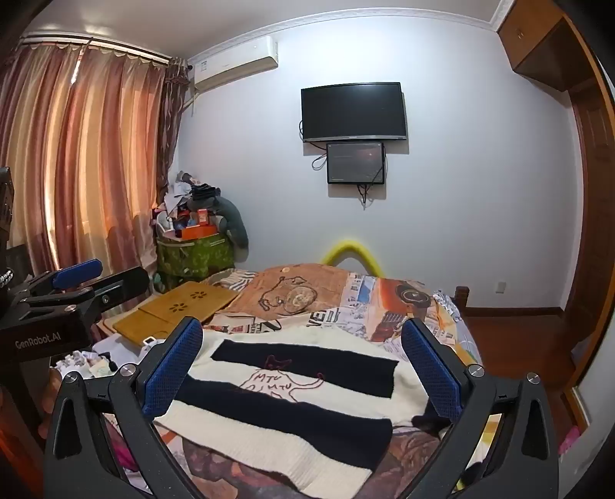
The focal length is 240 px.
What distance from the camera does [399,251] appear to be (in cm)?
159.4

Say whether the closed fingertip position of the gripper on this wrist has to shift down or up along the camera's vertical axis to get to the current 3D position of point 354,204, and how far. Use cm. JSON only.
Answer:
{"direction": "up", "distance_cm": 39.7}

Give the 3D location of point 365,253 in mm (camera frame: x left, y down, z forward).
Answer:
(-468, -14, 1667)

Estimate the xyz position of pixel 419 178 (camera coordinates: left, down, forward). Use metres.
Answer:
(-0.814, -0.526, 1.424)

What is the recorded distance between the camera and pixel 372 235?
1636 millimetres

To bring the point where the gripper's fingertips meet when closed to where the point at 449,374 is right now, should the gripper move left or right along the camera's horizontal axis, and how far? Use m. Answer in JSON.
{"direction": "right", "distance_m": 0.058}

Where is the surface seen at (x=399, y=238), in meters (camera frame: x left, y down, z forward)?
(-0.697, -0.119, 1.575)

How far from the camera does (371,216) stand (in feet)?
5.271

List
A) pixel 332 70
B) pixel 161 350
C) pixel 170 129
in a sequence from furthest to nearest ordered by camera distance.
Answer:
1. pixel 170 129
2. pixel 332 70
3. pixel 161 350

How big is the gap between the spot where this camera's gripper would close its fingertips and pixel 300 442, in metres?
0.218

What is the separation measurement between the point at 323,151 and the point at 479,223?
1256 mm

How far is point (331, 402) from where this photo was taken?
0.349 meters

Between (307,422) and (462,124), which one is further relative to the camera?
(462,124)

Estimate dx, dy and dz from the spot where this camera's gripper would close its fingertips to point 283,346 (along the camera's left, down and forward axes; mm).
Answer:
(40, 179, 403)

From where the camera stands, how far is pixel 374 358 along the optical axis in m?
0.441

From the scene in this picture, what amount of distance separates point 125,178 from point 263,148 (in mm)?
1175

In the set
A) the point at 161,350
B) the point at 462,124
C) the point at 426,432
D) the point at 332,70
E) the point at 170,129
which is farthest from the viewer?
the point at 170,129

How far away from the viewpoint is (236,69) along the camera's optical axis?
1532mm

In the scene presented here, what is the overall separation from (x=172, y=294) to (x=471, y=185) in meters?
1.938

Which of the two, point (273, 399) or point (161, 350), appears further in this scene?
point (273, 399)

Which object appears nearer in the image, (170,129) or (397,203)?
(397,203)

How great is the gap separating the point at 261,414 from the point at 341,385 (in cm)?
17.8

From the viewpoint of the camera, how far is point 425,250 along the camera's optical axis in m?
1.526

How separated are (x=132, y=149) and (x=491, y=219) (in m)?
2.872

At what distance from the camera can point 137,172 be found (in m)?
1.593

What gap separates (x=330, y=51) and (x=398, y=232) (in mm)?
1531

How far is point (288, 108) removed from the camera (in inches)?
62.90
